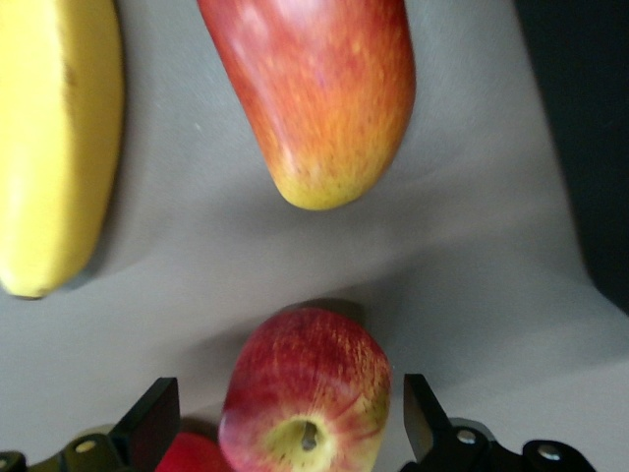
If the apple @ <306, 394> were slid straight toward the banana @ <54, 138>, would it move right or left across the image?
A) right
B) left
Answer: B
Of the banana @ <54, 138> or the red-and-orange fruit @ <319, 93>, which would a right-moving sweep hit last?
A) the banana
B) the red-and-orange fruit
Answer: B
